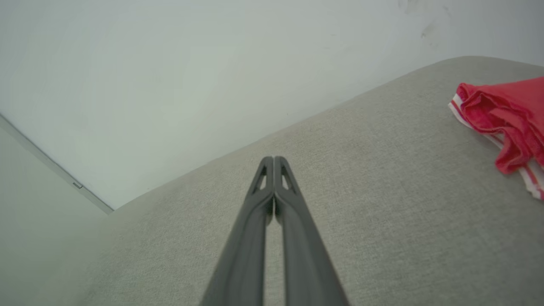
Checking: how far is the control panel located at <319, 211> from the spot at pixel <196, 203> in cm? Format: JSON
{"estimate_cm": null}

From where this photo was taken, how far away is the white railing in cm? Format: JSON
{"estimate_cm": null}

Please identify which of the spot at pixel <100, 193> and the spot at pixel <480, 101> is nearest the camera. Format: JSON
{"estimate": "spot at pixel <480, 101>"}

How far back from the lens is the spot at pixel <199, 242> in cm? Format: JSON
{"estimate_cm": 29.9}

